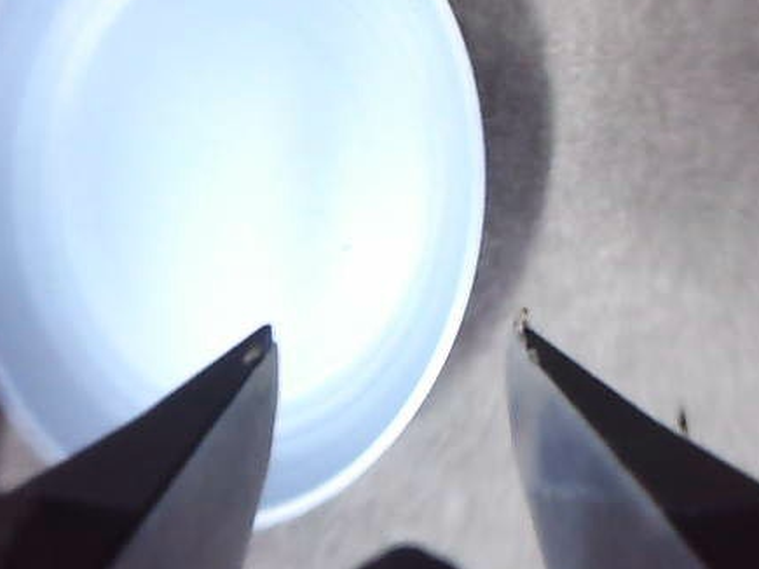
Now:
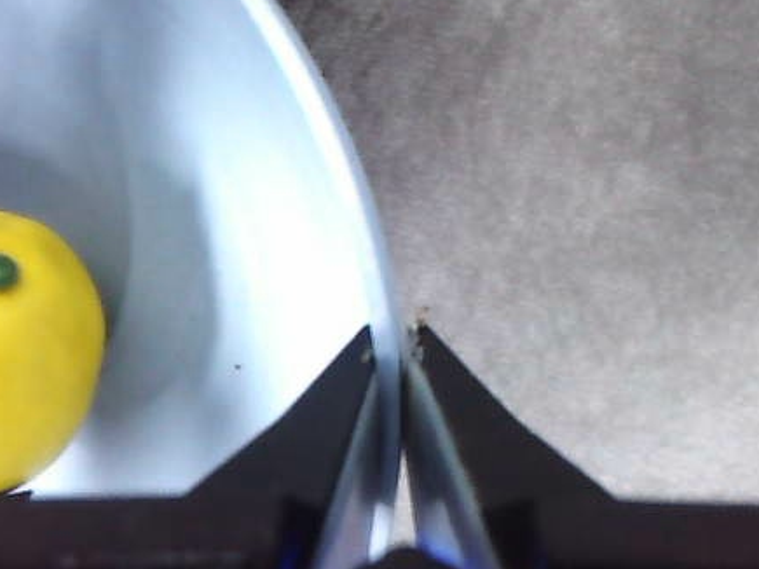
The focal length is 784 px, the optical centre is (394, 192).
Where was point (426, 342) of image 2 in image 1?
on the gripper
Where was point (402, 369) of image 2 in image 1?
on the gripper
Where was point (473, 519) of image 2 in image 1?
on the gripper
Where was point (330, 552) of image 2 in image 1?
on the gripper
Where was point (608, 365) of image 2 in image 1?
hidden
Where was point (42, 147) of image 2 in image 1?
out of view
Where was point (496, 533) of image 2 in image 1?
on the gripper
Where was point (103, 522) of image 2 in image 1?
on the gripper
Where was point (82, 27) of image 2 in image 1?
out of view
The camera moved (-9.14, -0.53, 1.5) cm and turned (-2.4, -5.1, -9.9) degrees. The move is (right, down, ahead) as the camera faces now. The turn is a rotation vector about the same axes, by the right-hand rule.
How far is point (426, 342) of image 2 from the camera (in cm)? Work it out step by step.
Match in image 1: it moves with the camera, so can't triangulate
Depth by eye ≈ 12.1 cm
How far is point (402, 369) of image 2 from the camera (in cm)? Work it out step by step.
Match in image 1: it moves with the camera, so can't triangulate
Depth by eye ≈ 11.4 cm
